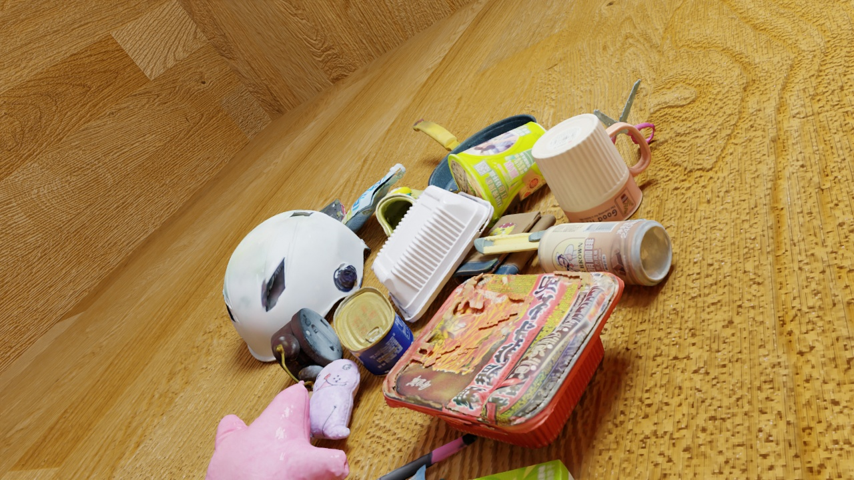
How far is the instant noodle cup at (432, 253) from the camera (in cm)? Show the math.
Edges: (490, 203), (404, 320)
Real size: about 18.3 cm
Size in pixels = sqrt((490 - 404)^2 + (320 - 203)^2) = 145 px
Focal length: about 610 px
Distance from the camera = focal length * real size / size in pixels = 610 * 18.3 / 145 = 77.0 cm
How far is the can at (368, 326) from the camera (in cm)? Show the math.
Edges: (342, 300), (401, 356)
Real size: about 9.8 cm
Size in pixels = sqrt((401 - 342)^2 + (356 - 300)^2) = 81 px
Distance from the camera = focal length * real size / size in pixels = 610 * 9.8 / 81 = 73.8 cm
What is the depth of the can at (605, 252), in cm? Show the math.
Edges: (538, 245), (672, 254)
Real size: about 12.7 cm
Size in pixels = sqrt((672 - 538)^2 + (254 - 245)^2) = 134 px
Distance from the camera = focal length * real size / size in pixels = 610 * 12.7 / 134 = 57.8 cm
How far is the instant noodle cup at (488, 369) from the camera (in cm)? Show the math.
Edges: (393, 366), (599, 364)
Real size: about 17.4 cm
Size in pixels = sqrt((599 - 393)^2 + (366 - 364)^2) = 206 px
Distance from the camera = focal length * real size / size in pixels = 610 * 17.4 / 206 = 51.5 cm
